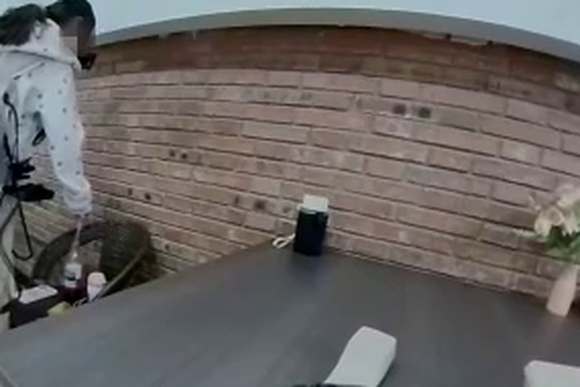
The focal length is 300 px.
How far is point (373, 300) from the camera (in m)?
0.583
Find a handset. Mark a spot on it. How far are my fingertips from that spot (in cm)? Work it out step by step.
Where the fingertips would meet: pixel (332, 370), depth ≈ 11.0 cm
Handset: pixel (361, 357), depth ≈ 31.1 cm
Ahead = object depth − fingertip depth = 31.1 − 11.0 = 20.1 cm
Right of the fingertips ≈ 4.5 cm
Down from the fingertips ≈ 8.4 cm
Total distance = √(ahead² + right² + down²) = √(20.1² + 4.5² + 8.4²) = 22.2 cm
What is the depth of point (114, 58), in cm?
113.7
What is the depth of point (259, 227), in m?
1.001
